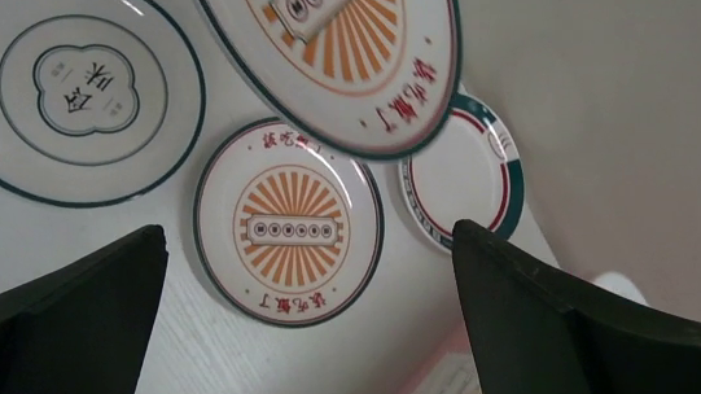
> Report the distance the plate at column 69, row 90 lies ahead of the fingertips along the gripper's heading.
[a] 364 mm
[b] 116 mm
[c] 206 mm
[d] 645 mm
c
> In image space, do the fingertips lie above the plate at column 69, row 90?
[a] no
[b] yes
a
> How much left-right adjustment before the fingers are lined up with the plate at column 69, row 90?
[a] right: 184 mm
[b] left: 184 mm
b
